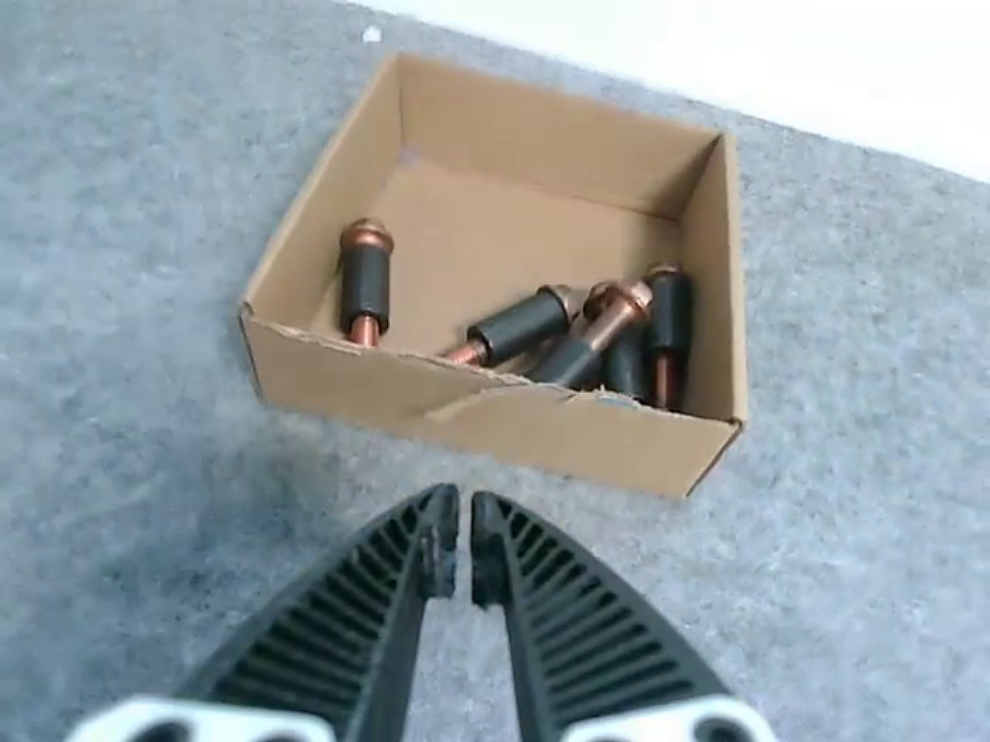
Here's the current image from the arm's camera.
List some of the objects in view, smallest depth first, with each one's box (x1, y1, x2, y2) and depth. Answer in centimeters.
1. copper bolt black sleeve: [526, 281, 651, 388]; 25.0 cm
2. copper bolt black sleeve: [602, 323, 653, 403]; 25.7 cm
3. copper bolt black sleeve: [466, 286, 580, 366]; 26.1 cm
4. copper bolt black sleeve: [645, 264, 693, 410]; 26.8 cm
5. copper bolt black sleeve: [340, 220, 394, 345]; 27.3 cm
6. cardboard box: [240, 54, 747, 496]; 33.2 cm

